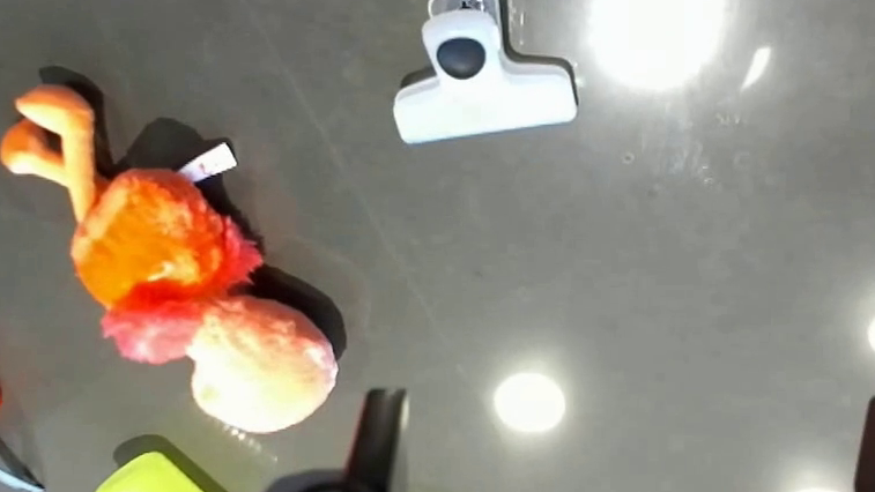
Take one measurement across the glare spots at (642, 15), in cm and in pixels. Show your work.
Actual size ≈ 6.1 cm
Edges: (590, 7), (724, 30)
Size in pixels = √((724 − 590)² + (30 − 7)²) = 136 px
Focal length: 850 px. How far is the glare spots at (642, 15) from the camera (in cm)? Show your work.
Distance = focal length × actual size / size in pixels = 850 × 6.1 / 136 = 38.1 cm
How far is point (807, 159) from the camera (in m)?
0.411
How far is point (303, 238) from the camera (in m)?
0.490
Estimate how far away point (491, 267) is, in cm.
47.6
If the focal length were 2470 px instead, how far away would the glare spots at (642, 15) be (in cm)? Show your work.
Distance = focal length × actual size / size in pixels = 2470 × 6.1 / 136 = 110.8 cm
